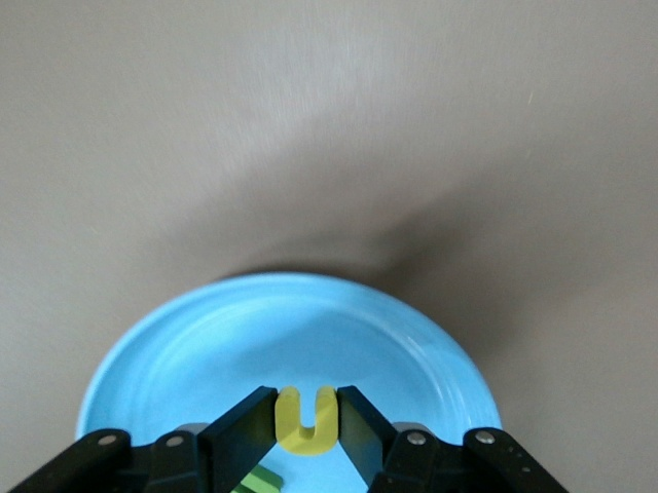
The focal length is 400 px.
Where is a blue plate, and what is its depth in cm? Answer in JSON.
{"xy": [304, 331], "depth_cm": 18.7}
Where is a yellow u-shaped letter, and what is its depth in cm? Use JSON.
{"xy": [302, 441], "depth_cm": 14.2}
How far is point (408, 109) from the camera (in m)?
0.170
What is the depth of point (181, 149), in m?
0.175
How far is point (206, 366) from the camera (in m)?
0.193
